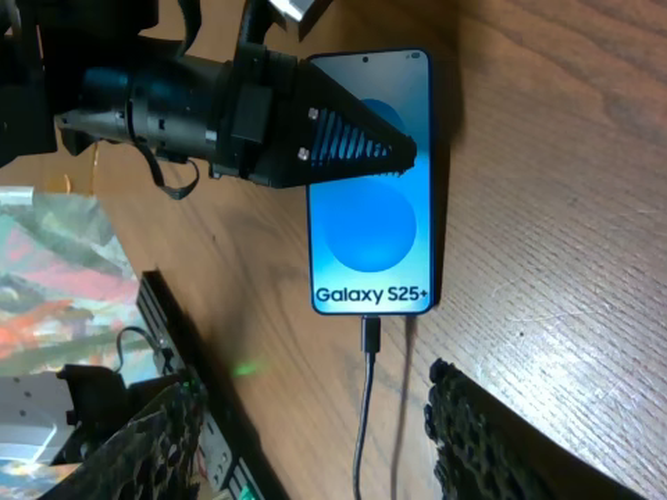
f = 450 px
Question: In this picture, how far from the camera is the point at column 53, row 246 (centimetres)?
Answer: 90.7 centimetres.

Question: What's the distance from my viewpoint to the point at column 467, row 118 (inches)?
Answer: 10.3 inches.

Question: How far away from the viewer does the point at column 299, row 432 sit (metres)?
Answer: 0.393 metres.

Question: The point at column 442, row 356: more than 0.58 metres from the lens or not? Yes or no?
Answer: No.

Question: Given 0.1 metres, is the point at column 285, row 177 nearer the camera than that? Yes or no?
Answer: No.

